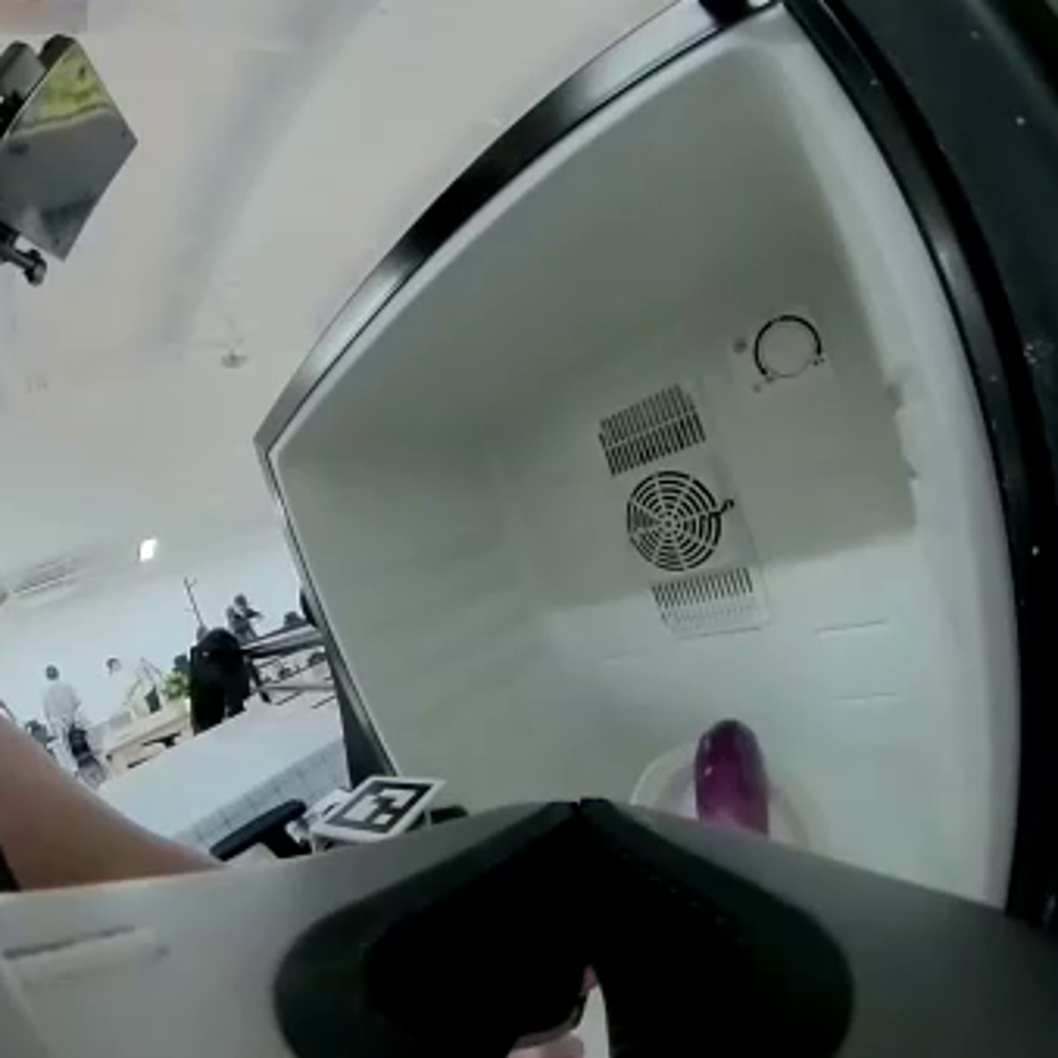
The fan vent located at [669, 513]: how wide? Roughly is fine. Approximately 8 cm
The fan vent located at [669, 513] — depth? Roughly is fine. Approximately 37 cm
